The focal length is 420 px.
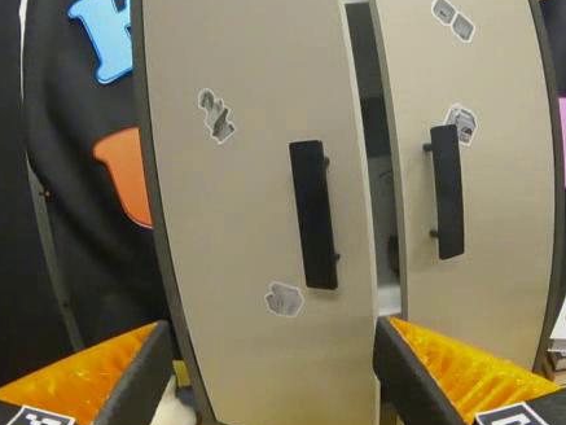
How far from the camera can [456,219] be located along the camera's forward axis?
38.3 cm

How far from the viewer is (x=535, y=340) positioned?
479mm

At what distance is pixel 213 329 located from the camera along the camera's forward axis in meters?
0.49

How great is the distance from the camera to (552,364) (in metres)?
0.56

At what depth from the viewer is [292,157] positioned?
0.37 meters

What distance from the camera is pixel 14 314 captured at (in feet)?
2.97

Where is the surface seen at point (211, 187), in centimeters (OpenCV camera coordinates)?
(-7.6, -2.9, 43.4)

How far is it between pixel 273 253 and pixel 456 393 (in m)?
0.32

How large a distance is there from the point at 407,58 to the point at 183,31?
241mm

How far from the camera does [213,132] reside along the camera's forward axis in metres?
0.41

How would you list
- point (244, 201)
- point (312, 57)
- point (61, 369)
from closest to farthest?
point (61, 369) < point (312, 57) < point (244, 201)

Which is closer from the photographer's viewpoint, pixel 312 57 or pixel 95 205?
pixel 312 57

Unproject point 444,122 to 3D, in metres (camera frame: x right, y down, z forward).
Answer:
(0.158, -0.095, 0.372)

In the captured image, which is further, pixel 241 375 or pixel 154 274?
pixel 154 274

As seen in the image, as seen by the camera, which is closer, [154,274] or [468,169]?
[468,169]

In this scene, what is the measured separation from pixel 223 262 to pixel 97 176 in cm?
75.4

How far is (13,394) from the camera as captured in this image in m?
0.09

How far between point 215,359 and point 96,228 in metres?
0.73

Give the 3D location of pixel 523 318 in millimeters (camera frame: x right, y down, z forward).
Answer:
(309, 170, 462)

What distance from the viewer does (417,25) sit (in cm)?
34.4

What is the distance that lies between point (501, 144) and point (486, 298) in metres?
0.20

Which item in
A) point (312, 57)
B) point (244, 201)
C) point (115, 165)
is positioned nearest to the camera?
point (312, 57)

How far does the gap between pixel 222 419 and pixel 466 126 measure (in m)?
0.55
